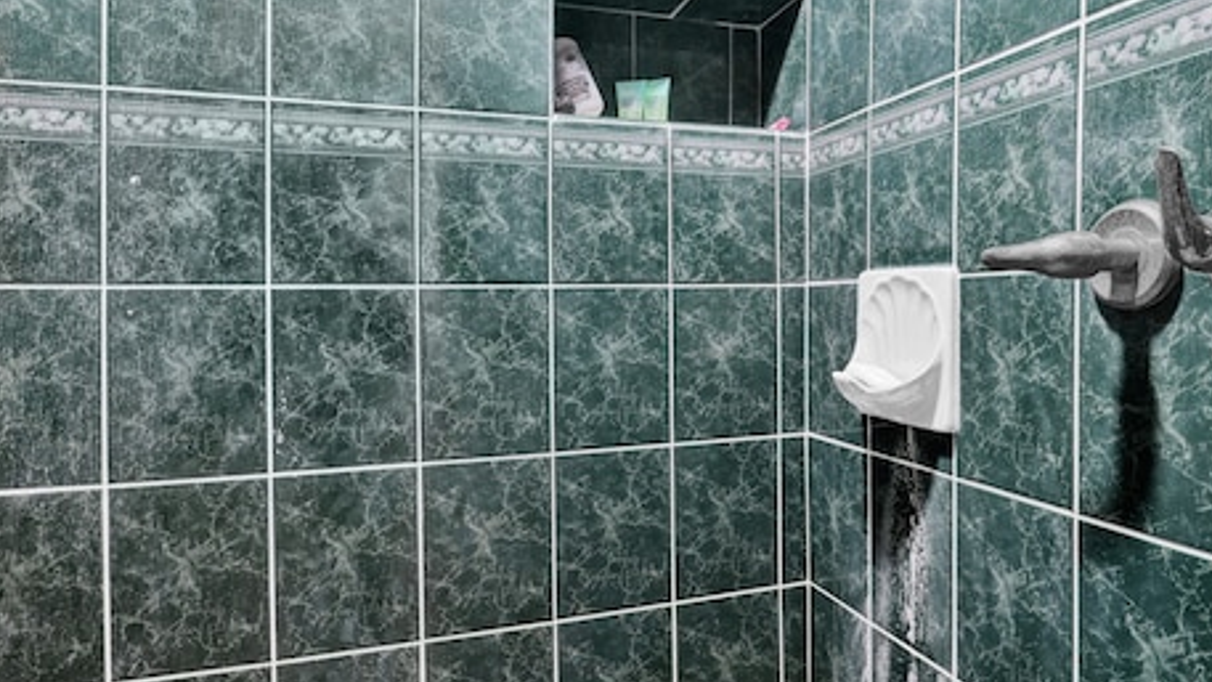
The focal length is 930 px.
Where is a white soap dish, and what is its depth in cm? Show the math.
Location: (908, 348)
Opposite edges: (903, 423), (910, 269)
Size in the image = √((910 - 903)² + (423 - 269)²) = 154 px
Real size ≈ 14.2 cm
Distance = focal length · real size / size in the image = 930 · 14.2 / 154 = 85.8 cm
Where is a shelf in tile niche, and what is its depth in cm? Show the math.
Location: (677, 35)
Opposite edges: (555, 1), (781, 65)
Size in the image = √((781 - 555)² + (65 - 1)²) = 235 px
Real size ≈ 28.7 cm
Distance = focal length · real size / size in the image = 930 · 28.7 / 235 = 113.6 cm
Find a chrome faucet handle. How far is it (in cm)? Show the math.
Location: (1101, 256)
Opposite edges: (985, 256), (1176, 264)
Size in the image = √((1176 - 985)² + (264 - 256)²) = 191 px
Real size ≈ 12.8 cm
Distance = focal length · real size / size in the image = 930 · 12.8 / 191 = 62.3 cm
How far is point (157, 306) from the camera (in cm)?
86.8
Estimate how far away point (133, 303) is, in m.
0.862
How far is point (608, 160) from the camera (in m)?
1.012
